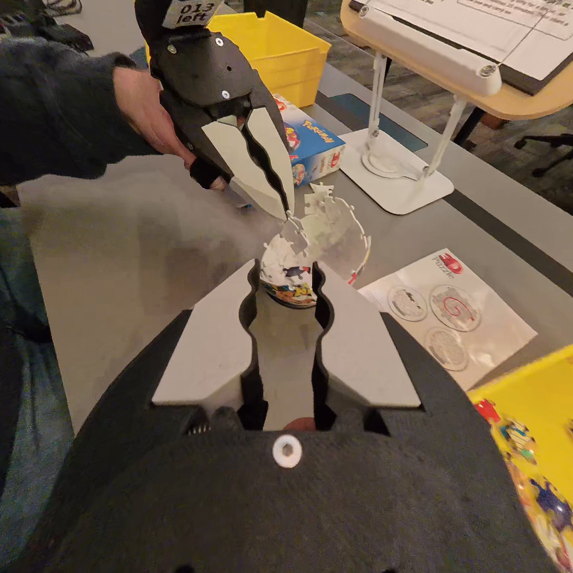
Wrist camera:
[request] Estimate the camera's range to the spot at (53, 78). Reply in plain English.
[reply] Looking through the camera, the spot at (53, 78) is about 20.1 centimeters away.
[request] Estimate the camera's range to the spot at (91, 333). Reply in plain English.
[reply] Looking through the camera, the spot at (91, 333) is about 25.0 centimeters away.
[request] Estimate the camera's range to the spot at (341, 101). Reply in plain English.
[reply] Looking through the camera, the spot at (341, 101) is about 57.2 centimeters away.
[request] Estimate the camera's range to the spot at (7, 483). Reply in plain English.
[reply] Looking through the camera, the spot at (7, 483) is about 21.3 centimeters away.
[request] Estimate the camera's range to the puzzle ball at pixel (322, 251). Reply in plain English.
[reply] Looking through the camera, the puzzle ball at pixel (322, 251) is about 30.3 centimeters away.
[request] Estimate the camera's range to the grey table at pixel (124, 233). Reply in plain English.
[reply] Looking through the camera, the grey table at pixel (124, 233) is about 31.9 centimeters away.
